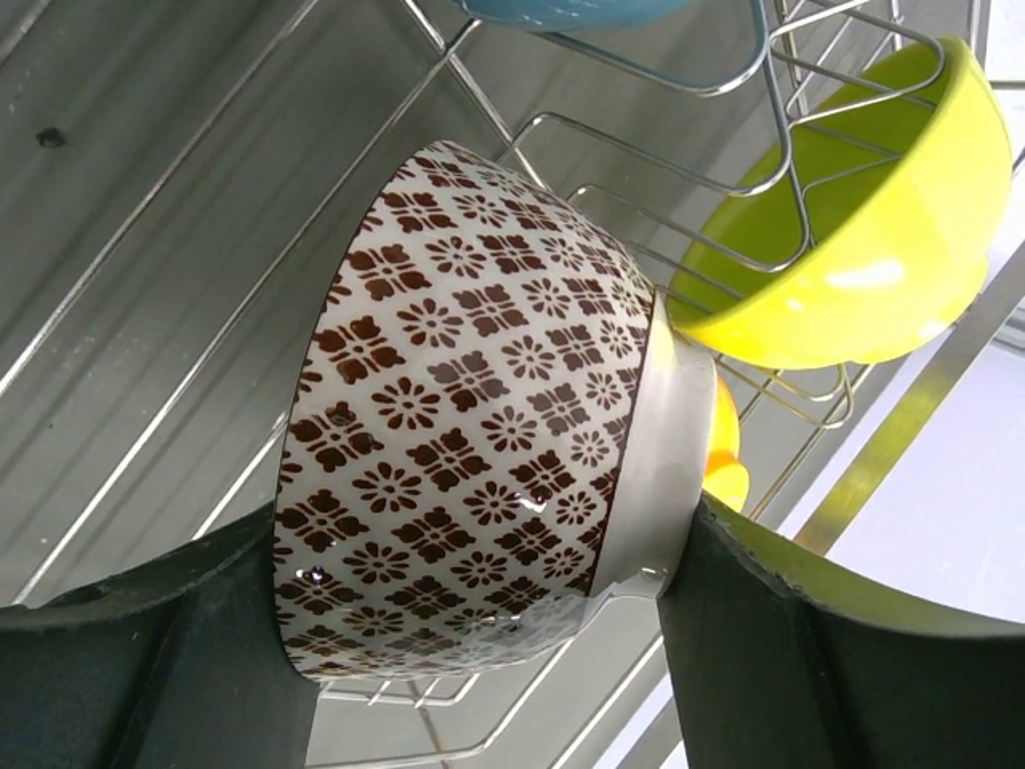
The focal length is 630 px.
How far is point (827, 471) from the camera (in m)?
0.612
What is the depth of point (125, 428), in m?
0.167
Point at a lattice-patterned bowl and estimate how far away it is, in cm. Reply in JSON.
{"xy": [497, 447], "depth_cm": 8.2}
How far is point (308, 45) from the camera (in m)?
0.150
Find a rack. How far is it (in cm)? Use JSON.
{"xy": [777, 32], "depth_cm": 22.9}
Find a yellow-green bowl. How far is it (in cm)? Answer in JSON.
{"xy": [902, 228], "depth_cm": 15.7}
